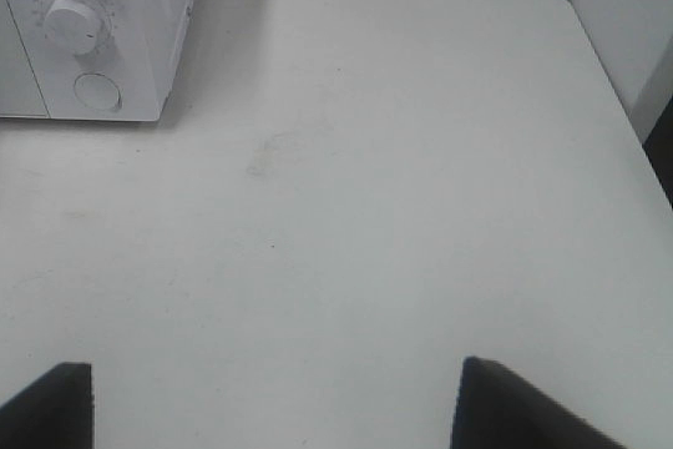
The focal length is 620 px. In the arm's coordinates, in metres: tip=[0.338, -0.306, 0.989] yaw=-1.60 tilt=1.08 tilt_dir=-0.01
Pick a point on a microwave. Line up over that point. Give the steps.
Microwave: pixel (112, 57)
Spot straight below the gripper: below the image
Error right in the image ≈ -0.120 m
Error up in the image ≈ 0.359 m
Image right, in the arm's axes = (cos(yaw), sin(yaw)) = (cos(-1.60), sin(-1.60)) = (-0.029, -1.000)
Image up, in the arm's axes = (-sin(yaw), cos(yaw)) = (1.000, -0.029)
Move = error right × image right + error up × image up = -0.120 × (-0.029, -1.000) + 0.359 × (1.000, -0.029) = (0.362, 0.110) m
Target = tip + move = (0.338, -0.306) + (0.362, 0.110) = (0.700, -0.196) m
Distance to move = √(0.362² + 0.110²) = 0.378 m
Lined up to begin with (within 0.02 m)? 0.378 ≥ 0.02, so no
